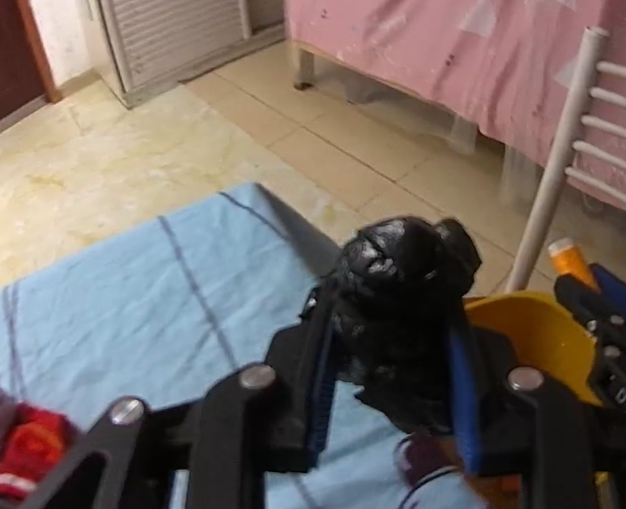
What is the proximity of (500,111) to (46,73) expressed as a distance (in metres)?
2.377

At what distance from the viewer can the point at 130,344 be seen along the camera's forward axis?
0.919ft

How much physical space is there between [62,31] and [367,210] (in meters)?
2.042

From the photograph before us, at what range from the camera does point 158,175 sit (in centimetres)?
160.0

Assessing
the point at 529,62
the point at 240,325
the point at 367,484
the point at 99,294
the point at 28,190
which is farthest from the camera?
the point at 28,190

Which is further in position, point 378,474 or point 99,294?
point 99,294

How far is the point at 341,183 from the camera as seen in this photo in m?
1.478

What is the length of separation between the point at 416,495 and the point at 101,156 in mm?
1896

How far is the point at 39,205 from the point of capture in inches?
61.76

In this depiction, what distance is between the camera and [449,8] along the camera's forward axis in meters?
1.120

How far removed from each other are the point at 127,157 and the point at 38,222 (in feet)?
1.573

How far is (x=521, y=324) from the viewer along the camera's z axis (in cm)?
41.1

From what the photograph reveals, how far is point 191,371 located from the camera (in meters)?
0.265

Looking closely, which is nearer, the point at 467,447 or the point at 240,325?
the point at 467,447

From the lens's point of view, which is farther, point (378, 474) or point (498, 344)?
point (378, 474)

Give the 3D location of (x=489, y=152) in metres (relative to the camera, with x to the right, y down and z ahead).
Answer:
(0.650, -0.371, 1.483)

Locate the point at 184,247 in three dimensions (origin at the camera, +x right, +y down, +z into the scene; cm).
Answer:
(-10.1, -0.3, 33.0)

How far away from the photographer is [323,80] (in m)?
1.907

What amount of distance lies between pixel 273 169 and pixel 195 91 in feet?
2.598

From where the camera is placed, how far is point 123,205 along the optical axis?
1515 mm

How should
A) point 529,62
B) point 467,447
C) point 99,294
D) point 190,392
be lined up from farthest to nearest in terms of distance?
point 529,62 > point 99,294 > point 190,392 > point 467,447

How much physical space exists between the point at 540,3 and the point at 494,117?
377 millimetres

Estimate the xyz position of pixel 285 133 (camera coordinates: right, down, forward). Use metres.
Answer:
(-0.119, -0.481, 1.699)
